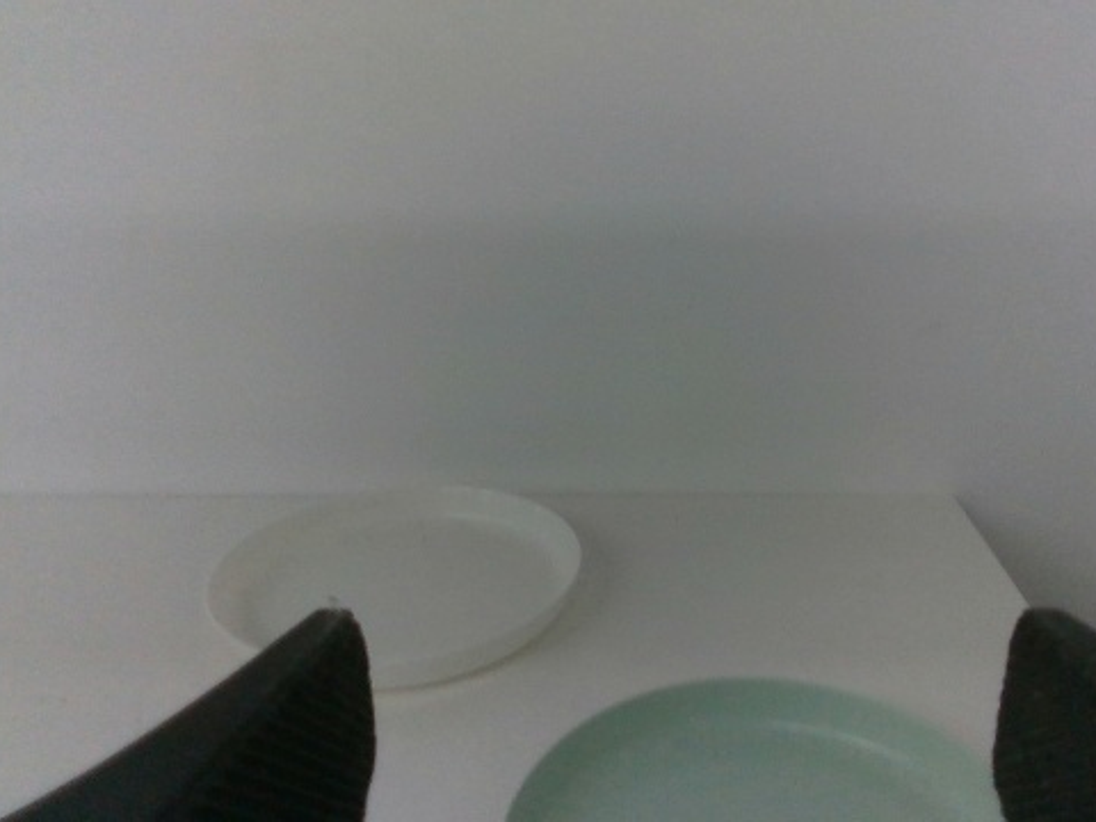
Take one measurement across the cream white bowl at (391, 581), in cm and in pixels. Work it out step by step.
Real span ≈ 18.2 cm
Opposite edges: (211, 616), (580, 563)
Apparent span = √((580 − 211)² + (616 − 563)²) = 373 px
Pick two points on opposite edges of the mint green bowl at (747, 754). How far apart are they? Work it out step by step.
Real span ≈ 16.8 cm
Opposite edges: (551, 750), (969, 750)
Apparent span = 969 − 551 = 418 px
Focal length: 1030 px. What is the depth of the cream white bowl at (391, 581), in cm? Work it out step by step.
Depth = focal length × real span / apparent span = 1030 × 18.2 / 373 = 50.3 cm
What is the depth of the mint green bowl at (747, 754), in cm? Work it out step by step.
Depth = focal length × real span / apparent span = 1030 × 16.8 / 418 = 41.4 cm
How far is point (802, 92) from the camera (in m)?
0.589
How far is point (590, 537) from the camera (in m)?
0.601
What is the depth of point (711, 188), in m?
0.607
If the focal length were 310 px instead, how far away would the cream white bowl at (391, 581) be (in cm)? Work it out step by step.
Depth = focal length × real span / apparent span = 310 × 18.2 / 373 = 15.1 cm
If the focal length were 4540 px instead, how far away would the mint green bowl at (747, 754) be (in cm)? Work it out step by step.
Depth = focal length × real span / apparent span = 4540 × 16.8 / 418 = 182.5 cm
